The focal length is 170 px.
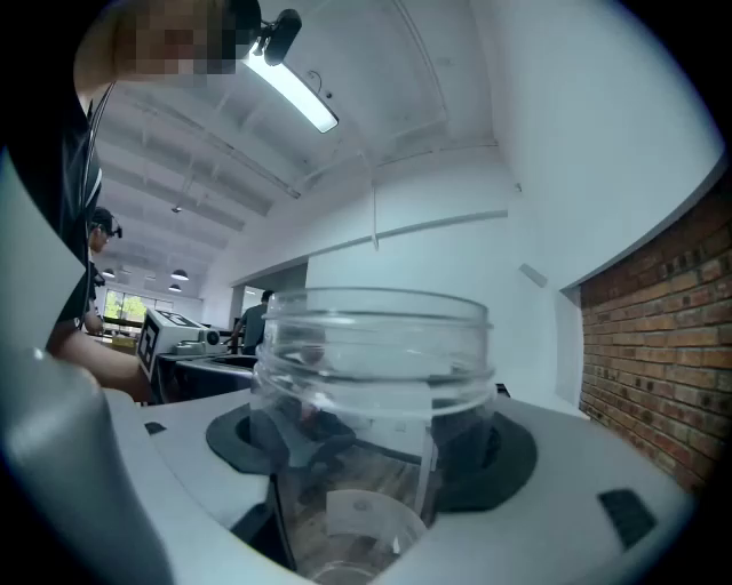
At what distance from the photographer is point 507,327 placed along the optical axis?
104.4 centimetres

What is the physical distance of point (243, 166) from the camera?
2222 millimetres

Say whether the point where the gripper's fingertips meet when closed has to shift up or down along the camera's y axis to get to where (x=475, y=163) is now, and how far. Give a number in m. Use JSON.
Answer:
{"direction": "up", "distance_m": 1.341}

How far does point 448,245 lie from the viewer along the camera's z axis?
1.39m

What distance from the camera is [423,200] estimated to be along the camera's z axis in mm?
1528

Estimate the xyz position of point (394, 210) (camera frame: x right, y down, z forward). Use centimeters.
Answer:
(28.1, -85.7, 167.4)

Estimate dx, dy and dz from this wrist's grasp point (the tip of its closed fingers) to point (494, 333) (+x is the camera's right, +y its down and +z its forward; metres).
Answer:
(0.946, 0.239, 0.977)

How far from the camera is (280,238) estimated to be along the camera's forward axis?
275.2 cm

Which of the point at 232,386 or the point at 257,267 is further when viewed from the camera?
the point at 257,267

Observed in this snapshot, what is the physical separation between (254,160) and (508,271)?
11.229 ft

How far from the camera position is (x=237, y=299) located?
4472mm

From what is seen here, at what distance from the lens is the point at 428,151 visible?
157.1cm

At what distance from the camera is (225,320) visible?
419.4 centimetres

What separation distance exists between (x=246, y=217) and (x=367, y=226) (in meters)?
4.00

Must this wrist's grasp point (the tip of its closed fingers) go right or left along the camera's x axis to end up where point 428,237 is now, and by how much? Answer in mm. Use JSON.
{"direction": "right", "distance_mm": 573}

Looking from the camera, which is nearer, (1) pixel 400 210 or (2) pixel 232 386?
(2) pixel 232 386

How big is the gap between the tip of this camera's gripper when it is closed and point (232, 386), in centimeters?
10.4

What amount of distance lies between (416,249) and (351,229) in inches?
32.06

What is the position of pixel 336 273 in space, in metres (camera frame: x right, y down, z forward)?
(-0.347, -0.228, 1.962)

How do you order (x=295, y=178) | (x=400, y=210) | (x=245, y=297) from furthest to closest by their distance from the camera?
(x=245, y=297)
(x=295, y=178)
(x=400, y=210)

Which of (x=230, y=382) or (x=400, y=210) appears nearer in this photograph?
(x=230, y=382)

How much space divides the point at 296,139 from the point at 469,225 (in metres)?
2.41

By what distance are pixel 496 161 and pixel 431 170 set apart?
67.4 centimetres

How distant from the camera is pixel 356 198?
78.33 inches

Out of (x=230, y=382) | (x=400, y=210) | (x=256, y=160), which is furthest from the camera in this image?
(x=256, y=160)

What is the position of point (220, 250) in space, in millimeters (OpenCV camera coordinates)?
(-5290, -1540, 5027)

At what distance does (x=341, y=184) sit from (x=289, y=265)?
4.805 ft
